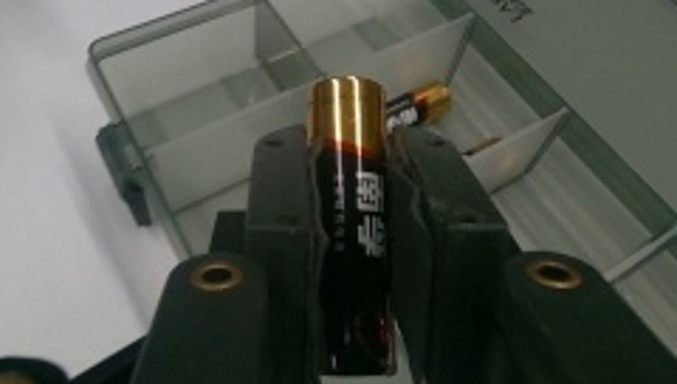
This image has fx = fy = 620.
Measured in 3D, the distance from the point at (571, 213) to the point at (469, 218) is 16.9 cm.
The distance separating the open grey compartment box at (602, 40) and the upright black battery at (351, 235) is roughly 22.8 cm.
Relative to the camera, the open grey compartment box at (602, 40) sits at a depth of 27.4 cm.
The 3D distance between the point at (215, 360) and the point at (131, 46) comes to 17.1 cm.
Measured from the camera, the farther of the point at (131, 297) and the upright black battery at (351, 235) is the point at (131, 297).
